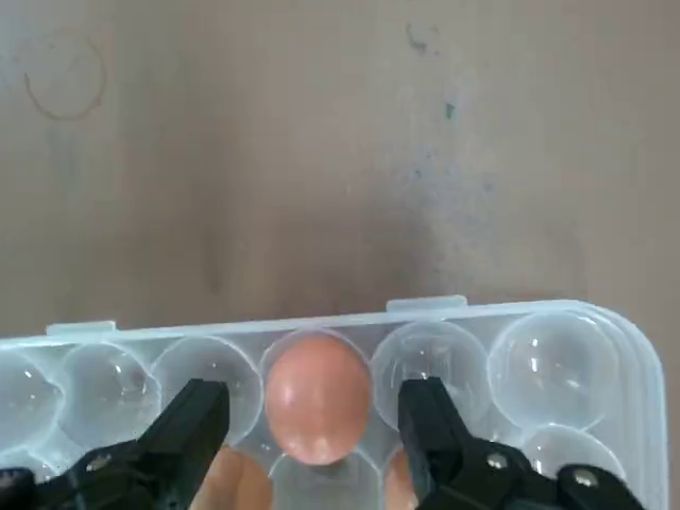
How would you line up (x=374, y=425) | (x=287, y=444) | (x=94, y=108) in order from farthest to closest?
(x=94, y=108), (x=374, y=425), (x=287, y=444)

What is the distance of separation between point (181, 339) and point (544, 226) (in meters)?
0.17

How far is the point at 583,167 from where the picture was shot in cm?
18.0

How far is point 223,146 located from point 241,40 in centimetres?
5.0

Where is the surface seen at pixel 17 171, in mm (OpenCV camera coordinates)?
(-165, -45, 207)

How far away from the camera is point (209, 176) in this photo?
19.7 cm

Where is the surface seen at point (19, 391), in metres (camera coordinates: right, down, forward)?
(-0.157, 0.064, 0.198)

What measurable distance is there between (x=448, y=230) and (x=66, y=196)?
0.620 feet

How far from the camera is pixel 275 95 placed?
0.19 metres

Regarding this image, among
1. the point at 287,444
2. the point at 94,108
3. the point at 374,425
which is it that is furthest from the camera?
the point at 94,108

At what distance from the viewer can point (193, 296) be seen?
201 mm

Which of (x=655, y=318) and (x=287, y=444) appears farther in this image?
(x=655, y=318)

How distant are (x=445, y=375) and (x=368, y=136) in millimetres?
112

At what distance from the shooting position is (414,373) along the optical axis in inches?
7.03

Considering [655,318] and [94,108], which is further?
[94,108]

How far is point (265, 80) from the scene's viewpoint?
192mm

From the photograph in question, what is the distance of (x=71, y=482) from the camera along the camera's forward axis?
0.08 m

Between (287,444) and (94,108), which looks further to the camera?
(94,108)

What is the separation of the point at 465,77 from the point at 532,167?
50 mm

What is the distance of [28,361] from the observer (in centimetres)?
18.7

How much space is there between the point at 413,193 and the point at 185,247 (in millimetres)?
113

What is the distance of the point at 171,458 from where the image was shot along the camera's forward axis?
0.09 metres

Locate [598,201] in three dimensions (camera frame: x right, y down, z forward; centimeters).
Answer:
(11.3, -2.6, 18.0)
